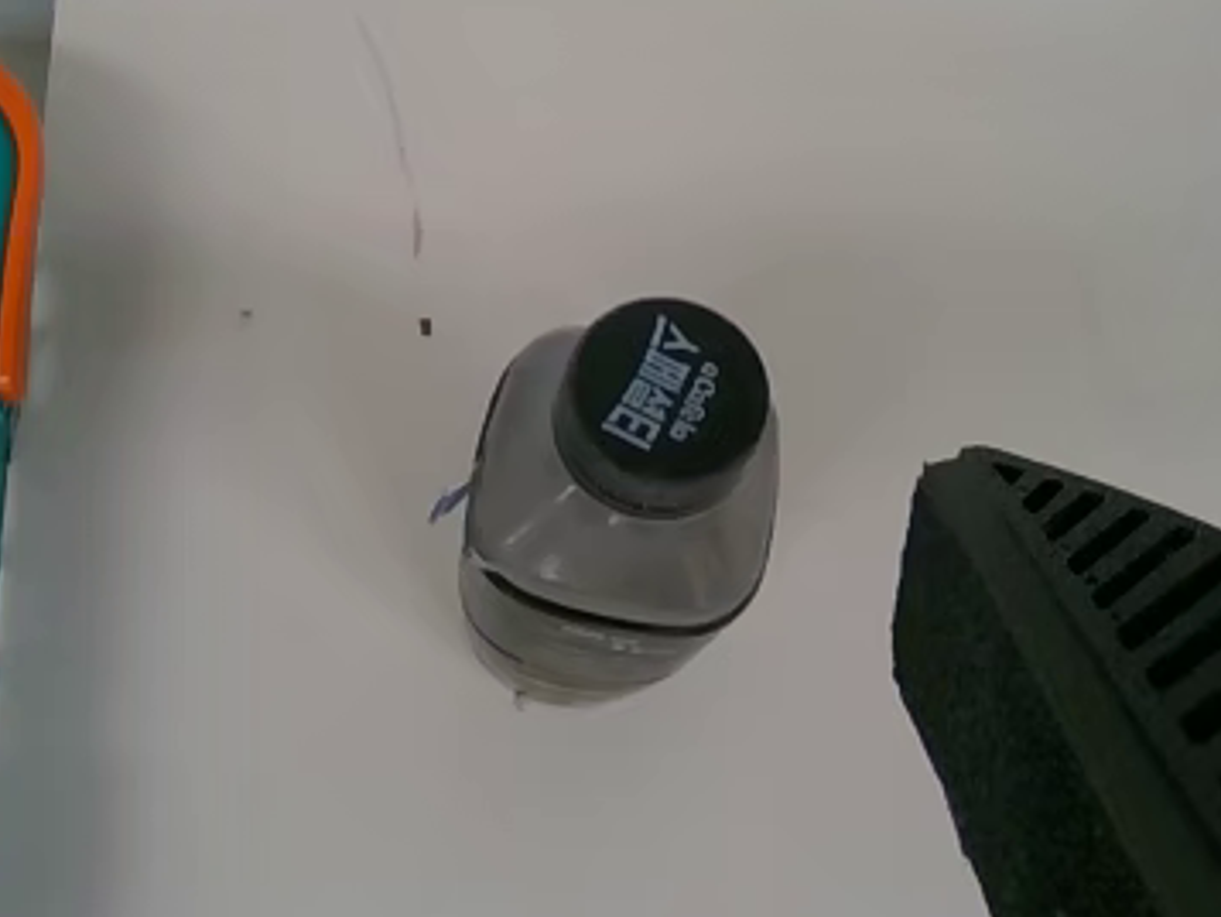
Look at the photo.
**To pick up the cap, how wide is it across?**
approx. 37 millimetres

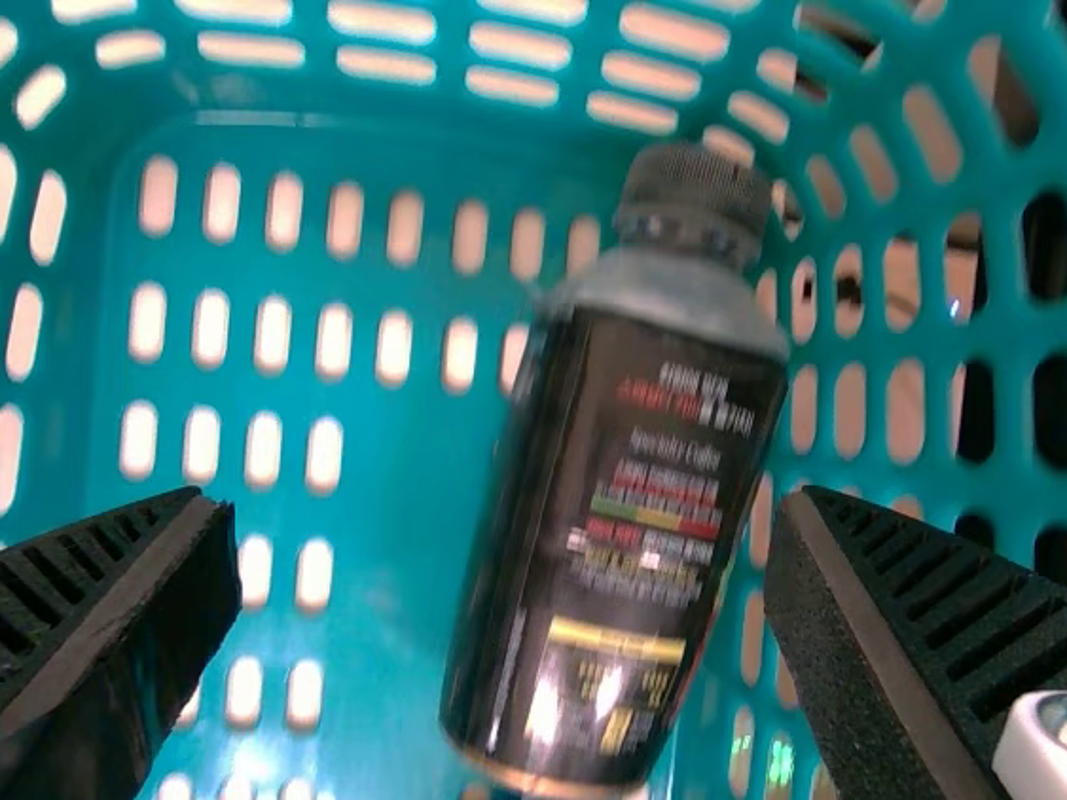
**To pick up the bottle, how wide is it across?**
approx. 64 millimetres

